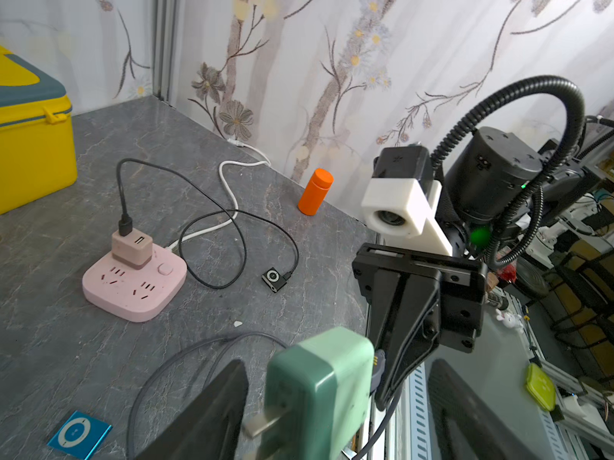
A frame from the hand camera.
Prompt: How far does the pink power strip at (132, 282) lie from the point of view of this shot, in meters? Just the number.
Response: 0.381

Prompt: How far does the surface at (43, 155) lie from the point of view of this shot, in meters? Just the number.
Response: 0.396

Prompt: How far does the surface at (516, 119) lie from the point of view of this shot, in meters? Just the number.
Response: 0.594

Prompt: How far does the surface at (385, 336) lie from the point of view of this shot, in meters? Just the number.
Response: 0.172

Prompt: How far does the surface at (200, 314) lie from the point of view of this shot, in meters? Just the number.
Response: 0.418

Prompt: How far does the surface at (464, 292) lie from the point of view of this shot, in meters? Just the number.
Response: 0.182

